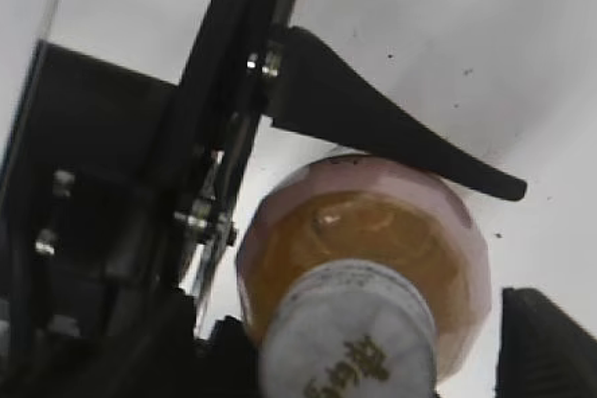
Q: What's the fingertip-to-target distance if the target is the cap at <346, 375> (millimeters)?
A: The cap at <346, 375> lies roughly 19 millimeters from the fingertips.
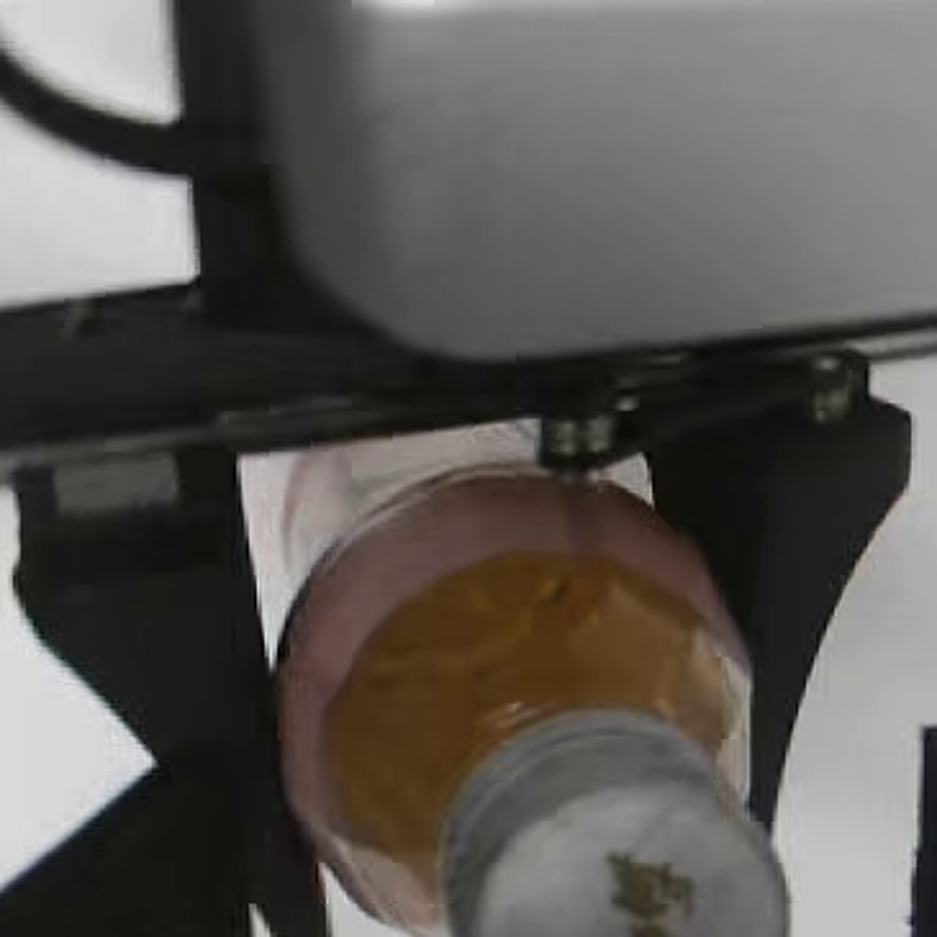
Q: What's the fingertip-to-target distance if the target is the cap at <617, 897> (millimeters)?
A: The cap at <617, 897> lies roughly 16 millimeters from the fingertips.
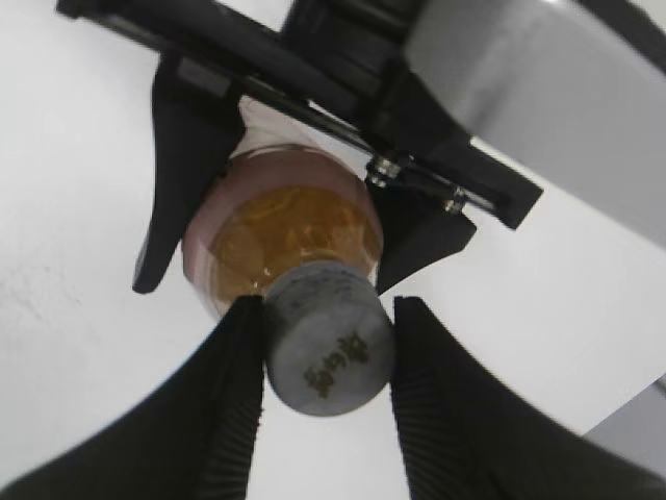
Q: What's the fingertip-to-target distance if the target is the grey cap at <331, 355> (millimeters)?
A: The grey cap at <331, 355> lies roughly 18 millimeters from the fingertips.
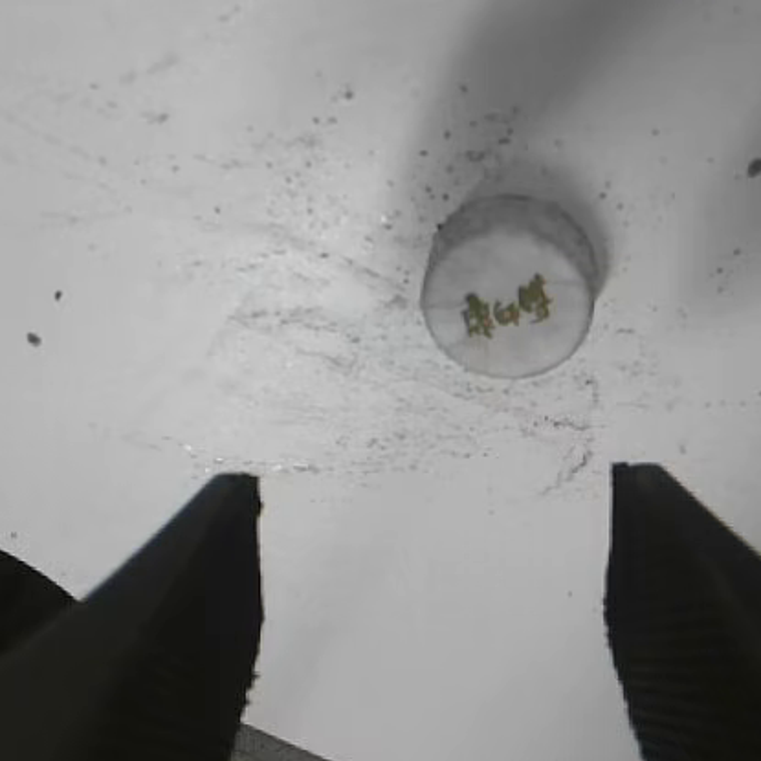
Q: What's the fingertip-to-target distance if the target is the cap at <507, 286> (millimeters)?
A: The cap at <507, 286> lies roughly 44 millimeters from the fingertips.
